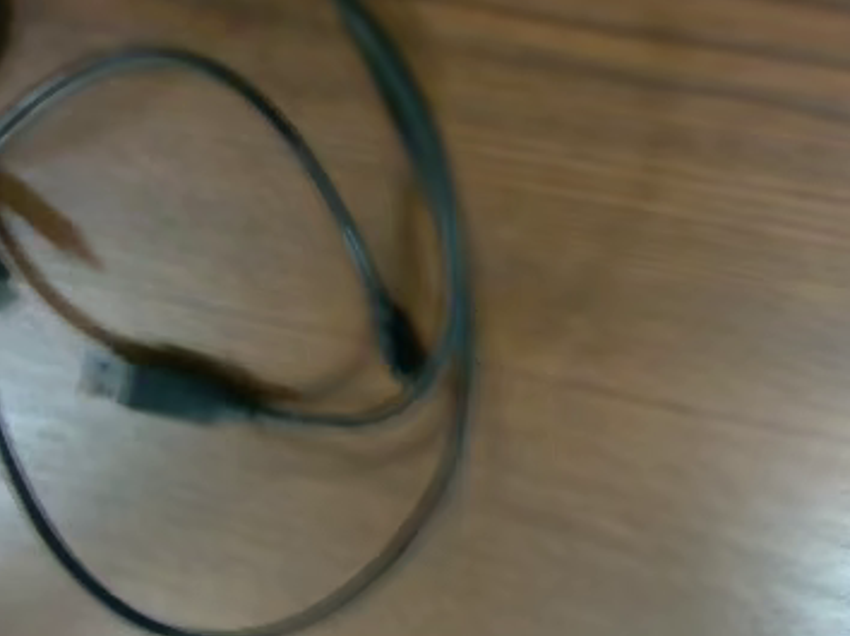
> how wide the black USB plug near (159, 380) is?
about 1.9 cm
